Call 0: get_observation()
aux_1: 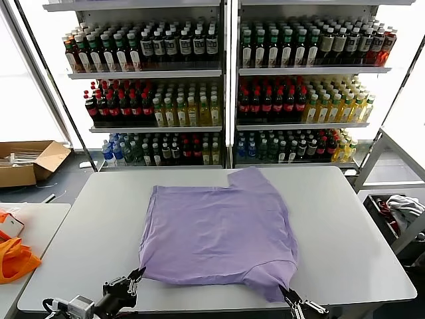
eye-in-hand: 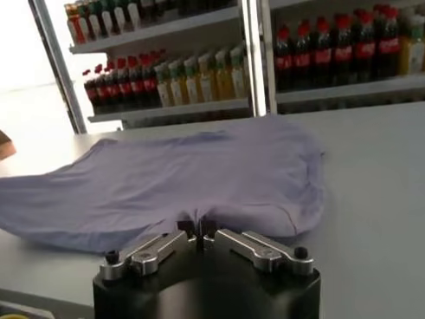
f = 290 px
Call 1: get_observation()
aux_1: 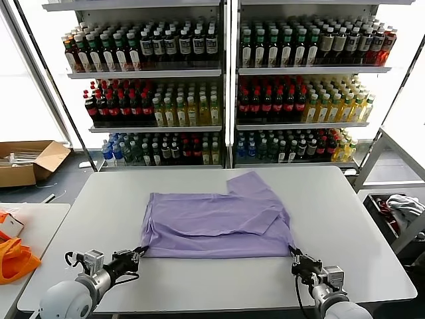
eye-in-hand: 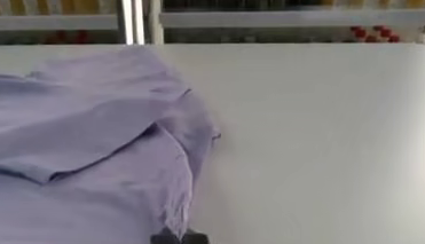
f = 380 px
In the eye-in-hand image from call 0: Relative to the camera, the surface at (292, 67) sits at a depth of 1167 mm.
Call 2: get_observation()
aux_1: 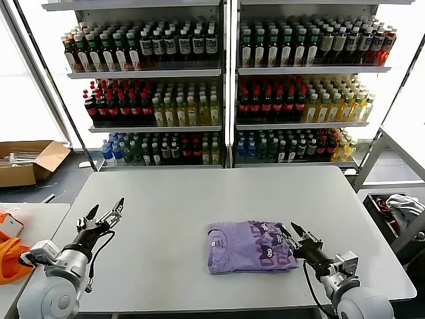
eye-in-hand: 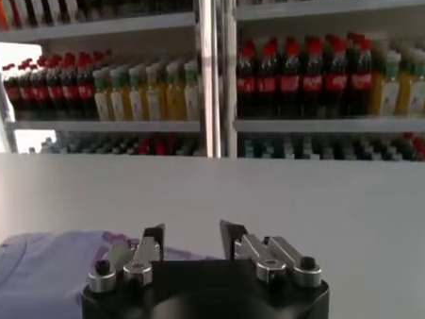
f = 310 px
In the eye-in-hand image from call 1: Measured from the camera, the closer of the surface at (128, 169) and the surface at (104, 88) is the surface at (128, 169).
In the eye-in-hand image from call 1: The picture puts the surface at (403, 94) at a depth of 444 mm.
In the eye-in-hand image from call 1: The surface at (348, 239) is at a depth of 248 mm.
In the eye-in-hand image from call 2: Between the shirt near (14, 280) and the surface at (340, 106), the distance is 1015 mm.
